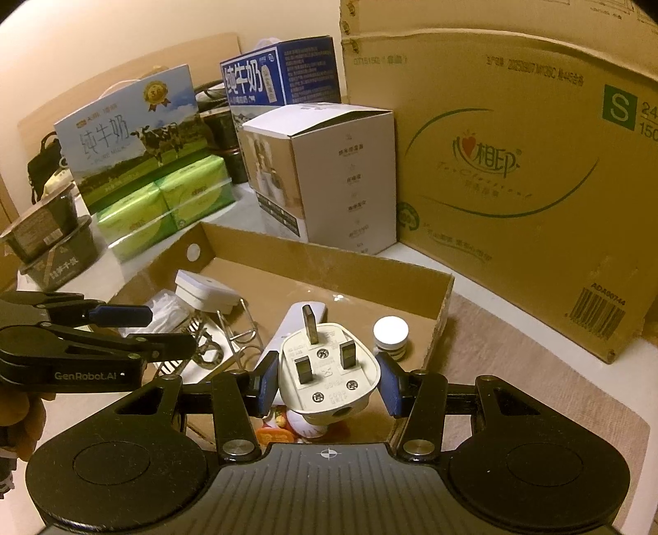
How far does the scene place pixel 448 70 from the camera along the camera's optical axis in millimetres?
219

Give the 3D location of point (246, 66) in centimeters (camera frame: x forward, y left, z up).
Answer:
(37.8, 12.7, 33.9)

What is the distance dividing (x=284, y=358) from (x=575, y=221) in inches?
10.21

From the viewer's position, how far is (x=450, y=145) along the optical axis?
27.0 centimetres

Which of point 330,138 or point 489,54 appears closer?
point 489,54

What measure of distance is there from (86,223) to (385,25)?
24.56 inches

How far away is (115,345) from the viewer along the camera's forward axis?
0.135 meters

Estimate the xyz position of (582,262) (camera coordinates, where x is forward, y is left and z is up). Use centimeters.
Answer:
(21.0, -23.3, 2.0)

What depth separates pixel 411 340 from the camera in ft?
0.965

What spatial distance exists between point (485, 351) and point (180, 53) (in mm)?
1868

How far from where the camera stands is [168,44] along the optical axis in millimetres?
1104

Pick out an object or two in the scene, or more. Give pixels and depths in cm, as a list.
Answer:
- cardboard tray (329, 259): 32.5 cm
- white three-pin plug (329, 373): 12.8 cm

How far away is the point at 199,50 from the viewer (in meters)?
1.235

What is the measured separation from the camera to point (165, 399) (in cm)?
7.2

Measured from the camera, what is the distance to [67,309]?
0.175 metres

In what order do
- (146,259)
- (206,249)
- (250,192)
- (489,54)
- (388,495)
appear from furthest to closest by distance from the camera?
(250,192) > (146,259) > (206,249) > (489,54) > (388,495)

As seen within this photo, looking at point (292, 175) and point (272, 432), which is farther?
point (292, 175)

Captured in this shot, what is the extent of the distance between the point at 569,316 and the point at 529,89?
22.2cm
